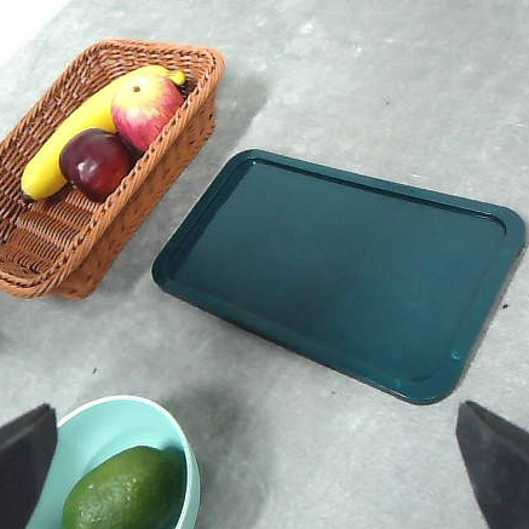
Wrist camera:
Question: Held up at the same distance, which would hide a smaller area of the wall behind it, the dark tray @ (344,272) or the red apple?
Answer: The red apple.

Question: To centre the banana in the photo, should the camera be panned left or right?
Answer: Left.

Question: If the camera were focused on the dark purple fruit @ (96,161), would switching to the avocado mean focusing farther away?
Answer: No.

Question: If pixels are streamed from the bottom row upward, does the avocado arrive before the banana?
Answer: Yes.

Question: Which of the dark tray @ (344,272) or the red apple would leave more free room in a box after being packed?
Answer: The red apple.

